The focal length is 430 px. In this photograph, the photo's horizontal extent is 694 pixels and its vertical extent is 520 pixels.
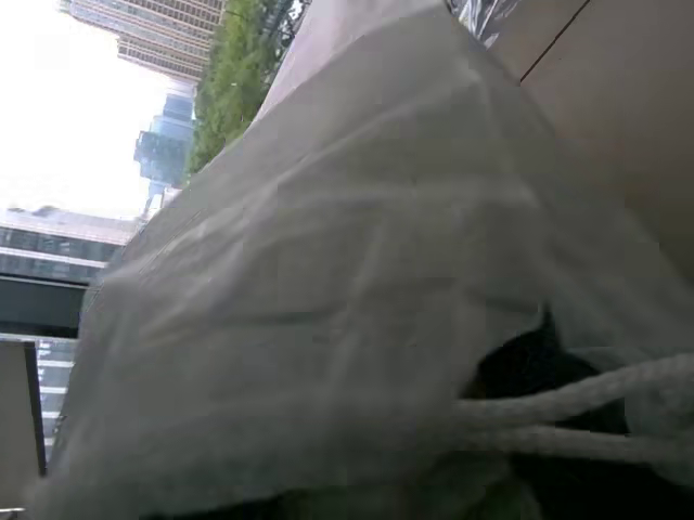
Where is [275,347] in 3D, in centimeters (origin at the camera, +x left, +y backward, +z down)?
(1.0, -6.5, 1.3)

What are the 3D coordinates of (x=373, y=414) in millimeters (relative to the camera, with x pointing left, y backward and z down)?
(-5, -60, 22)

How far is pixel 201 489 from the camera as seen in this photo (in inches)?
2.25

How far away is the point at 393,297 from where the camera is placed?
6.8 cm

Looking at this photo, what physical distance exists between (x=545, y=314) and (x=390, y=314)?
0.026m

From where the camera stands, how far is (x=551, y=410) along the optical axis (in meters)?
0.060

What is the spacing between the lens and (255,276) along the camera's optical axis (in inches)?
2.79

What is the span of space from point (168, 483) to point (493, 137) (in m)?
0.077

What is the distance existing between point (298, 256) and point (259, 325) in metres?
0.013

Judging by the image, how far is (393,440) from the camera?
61 mm

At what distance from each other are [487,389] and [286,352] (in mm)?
31

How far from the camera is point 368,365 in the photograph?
0.063 metres

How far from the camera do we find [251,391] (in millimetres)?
61

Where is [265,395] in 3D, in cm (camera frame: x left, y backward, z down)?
(1.1, -6.1, 1.9)

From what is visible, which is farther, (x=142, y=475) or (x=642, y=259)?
(x=642, y=259)

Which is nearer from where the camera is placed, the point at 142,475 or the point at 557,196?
the point at 142,475

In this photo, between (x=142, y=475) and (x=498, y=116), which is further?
(x=498, y=116)

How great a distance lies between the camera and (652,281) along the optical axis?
7.6cm

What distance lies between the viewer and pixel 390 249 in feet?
0.238

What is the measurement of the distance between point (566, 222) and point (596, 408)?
0.032 metres

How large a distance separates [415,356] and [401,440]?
0.012 m
